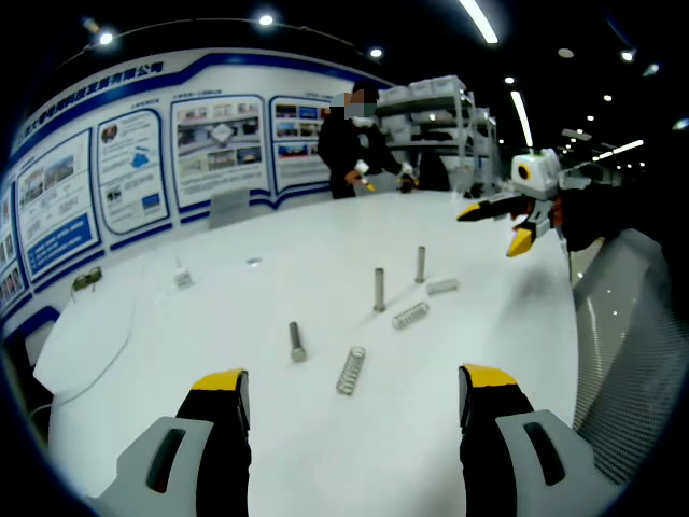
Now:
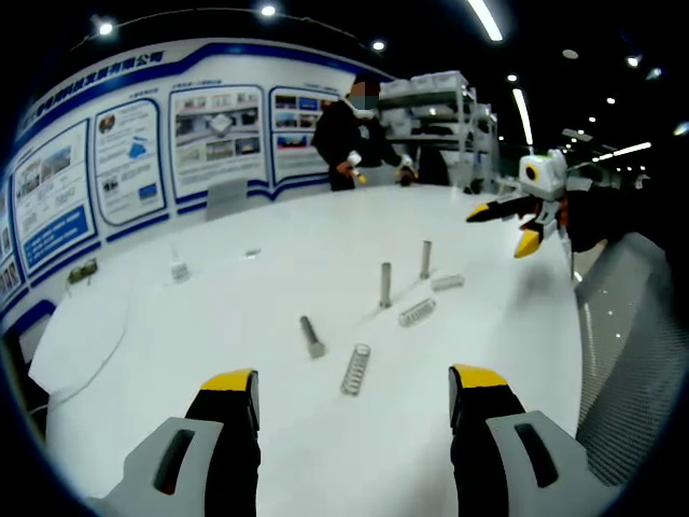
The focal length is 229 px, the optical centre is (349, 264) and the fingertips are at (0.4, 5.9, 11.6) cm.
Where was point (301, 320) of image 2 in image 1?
[291, 325]
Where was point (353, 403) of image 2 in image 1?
[349, 404]
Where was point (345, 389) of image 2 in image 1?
[339, 390]
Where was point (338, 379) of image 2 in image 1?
[333, 380]
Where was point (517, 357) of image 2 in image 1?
[515, 357]
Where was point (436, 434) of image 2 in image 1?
[439, 435]
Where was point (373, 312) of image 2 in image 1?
[367, 317]
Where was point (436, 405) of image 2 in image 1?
[438, 406]
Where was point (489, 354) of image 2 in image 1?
[487, 355]
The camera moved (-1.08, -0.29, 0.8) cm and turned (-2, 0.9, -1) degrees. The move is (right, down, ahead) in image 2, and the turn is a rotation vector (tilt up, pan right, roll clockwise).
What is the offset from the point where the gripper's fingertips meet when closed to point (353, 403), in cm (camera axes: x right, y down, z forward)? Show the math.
Match in image 1: (349, 404)
Lens distortion: too large to triangulate
Depth by eye ≈ 16.3 cm
Right of the camera ≈ 0.3 cm
Down from the camera ≈ 11.4 cm
Offset = (right, down, depth) − fingertips = (0.3, 11.4, 16.3) − (0.4, 5.9, 11.6) = (-0.1, 5.5, 4.7) cm
Is that point where the fingertips would close? no
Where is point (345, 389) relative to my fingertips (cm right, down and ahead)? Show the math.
Match in image 1: (339, 390)
Lens distortion: too large to triangulate
Depth by eye ≈ 17.5 cm
Right of the camera ≈ -0.4 cm
Down from the camera ≈ 10.7 cm
Offset = (right, down, depth) − fingertips = (-0.4, 10.7, 17.5) − (0.4, 5.9, 11.6) = (-0.8, 4.8, 5.9) cm
Is that point where the fingertips would close? no
